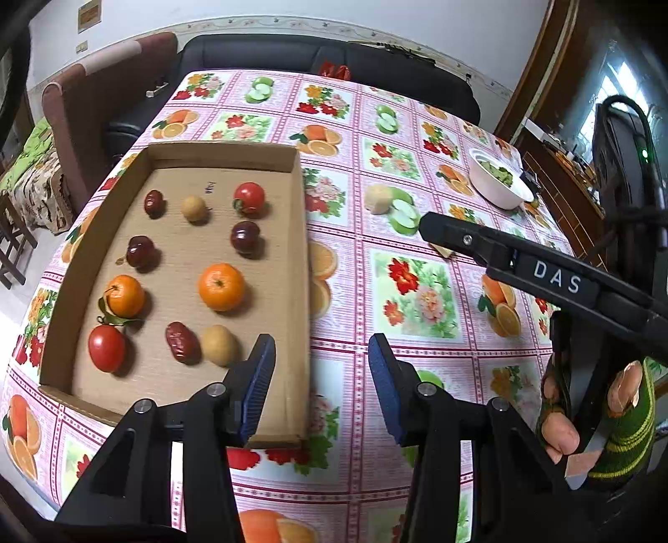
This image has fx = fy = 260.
Nearer to camera: the wrinkled date located at [182, 341], or the dark red date located at [153, 204]?
the wrinkled date
Which object has the greater depth, the cardboard tray located at [299, 267] or the fruit-patterned tablecloth located at [418, 251]?
the fruit-patterned tablecloth
Which is closer to where the photo was taken from, the small pale fruit located at [194, 208] or the pale yellow fruit located at [219, 345]?
the pale yellow fruit
